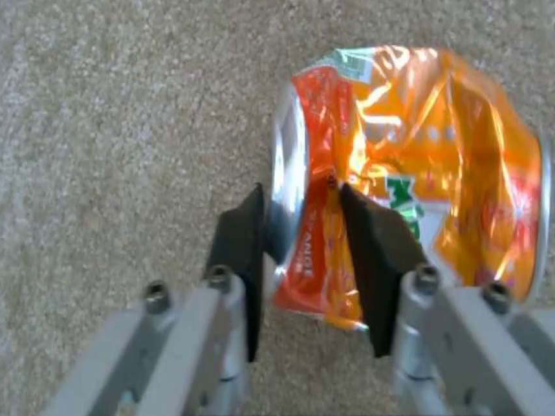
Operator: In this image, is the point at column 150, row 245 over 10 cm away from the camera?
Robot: Yes.
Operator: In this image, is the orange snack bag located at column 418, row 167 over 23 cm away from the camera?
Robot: No.
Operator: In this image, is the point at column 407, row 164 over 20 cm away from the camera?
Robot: No.
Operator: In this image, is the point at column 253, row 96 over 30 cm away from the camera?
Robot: No.
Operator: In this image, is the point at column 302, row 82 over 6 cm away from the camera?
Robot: Yes.
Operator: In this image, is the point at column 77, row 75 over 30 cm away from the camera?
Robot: No.
